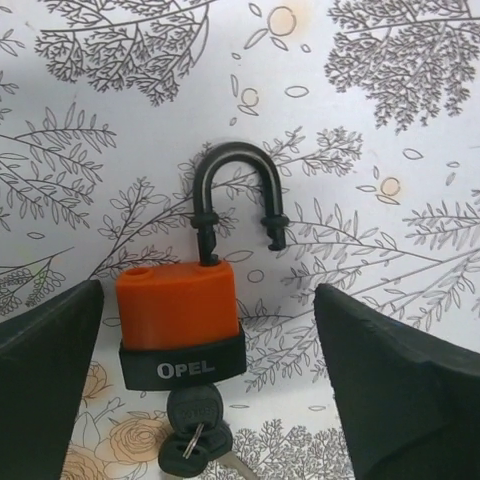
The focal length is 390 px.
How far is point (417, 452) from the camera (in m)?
0.076
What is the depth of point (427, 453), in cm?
7.3
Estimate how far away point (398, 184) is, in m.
0.150
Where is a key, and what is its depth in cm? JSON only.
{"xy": [194, 405], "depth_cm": 15.3}
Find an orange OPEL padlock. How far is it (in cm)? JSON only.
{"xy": [183, 335], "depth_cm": 13.7}
